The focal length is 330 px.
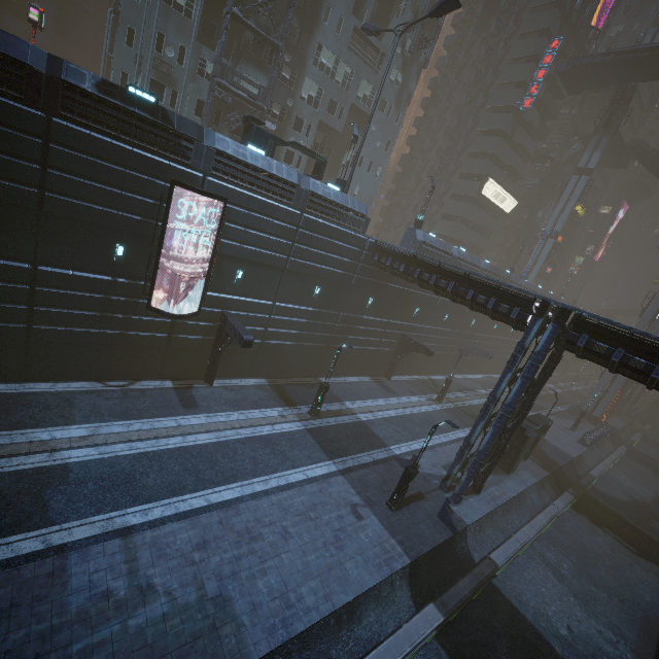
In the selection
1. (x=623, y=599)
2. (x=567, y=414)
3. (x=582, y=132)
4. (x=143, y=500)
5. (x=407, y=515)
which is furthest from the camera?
(x=582, y=132)

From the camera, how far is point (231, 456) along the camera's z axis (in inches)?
633

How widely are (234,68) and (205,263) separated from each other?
1930 cm

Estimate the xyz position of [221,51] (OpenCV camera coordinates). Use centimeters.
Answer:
(-777, -2004, 2380)

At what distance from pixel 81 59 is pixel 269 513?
6128 cm

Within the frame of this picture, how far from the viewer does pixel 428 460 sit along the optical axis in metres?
21.8

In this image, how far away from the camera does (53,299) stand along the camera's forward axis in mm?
15039

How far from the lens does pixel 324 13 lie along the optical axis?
2914cm

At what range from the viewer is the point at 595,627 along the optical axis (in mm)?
15516

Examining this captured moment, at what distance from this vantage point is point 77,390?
16641mm

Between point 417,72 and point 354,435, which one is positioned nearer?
point 354,435

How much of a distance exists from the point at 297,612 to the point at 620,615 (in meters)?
17.7

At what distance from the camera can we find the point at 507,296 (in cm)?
1712

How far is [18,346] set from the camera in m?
15.2

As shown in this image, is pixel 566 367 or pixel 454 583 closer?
pixel 454 583

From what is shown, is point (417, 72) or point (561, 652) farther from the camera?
point (417, 72)

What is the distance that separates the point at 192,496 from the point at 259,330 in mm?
11171

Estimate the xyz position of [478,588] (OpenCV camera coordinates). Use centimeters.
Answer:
(656, 1141, 1452)

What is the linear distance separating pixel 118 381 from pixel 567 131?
3093 inches

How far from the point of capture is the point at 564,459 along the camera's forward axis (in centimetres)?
2955

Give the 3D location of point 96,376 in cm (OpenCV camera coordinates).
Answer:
(-1255, 252, 1773)

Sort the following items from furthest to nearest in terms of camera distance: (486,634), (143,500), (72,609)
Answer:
(486,634)
(143,500)
(72,609)

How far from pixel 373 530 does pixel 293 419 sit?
801cm
